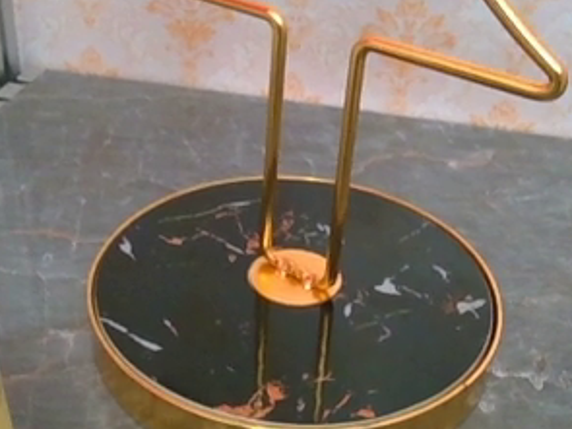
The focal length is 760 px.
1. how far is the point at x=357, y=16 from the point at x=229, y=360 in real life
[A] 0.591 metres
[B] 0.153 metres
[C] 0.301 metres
[C]
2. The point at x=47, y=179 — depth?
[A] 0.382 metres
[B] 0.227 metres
[A]
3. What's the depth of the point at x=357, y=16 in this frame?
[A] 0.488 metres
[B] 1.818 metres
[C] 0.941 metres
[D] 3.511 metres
[A]
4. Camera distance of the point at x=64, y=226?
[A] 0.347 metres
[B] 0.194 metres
[A]
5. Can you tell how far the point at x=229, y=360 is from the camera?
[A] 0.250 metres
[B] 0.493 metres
[A]
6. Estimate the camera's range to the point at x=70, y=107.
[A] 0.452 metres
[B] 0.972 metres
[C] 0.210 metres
[A]
